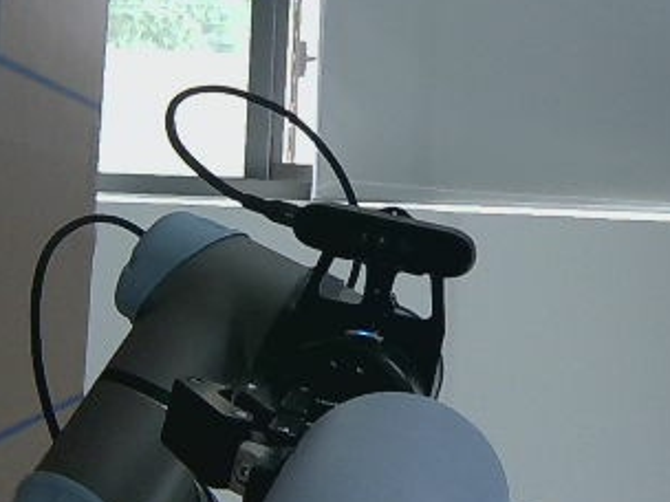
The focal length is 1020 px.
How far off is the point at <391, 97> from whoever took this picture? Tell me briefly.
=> It's roughly 2.51 meters from the lens.
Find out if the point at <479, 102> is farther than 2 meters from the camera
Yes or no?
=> Yes.
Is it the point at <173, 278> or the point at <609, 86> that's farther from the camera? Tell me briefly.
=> The point at <609, 86> lies farther out.
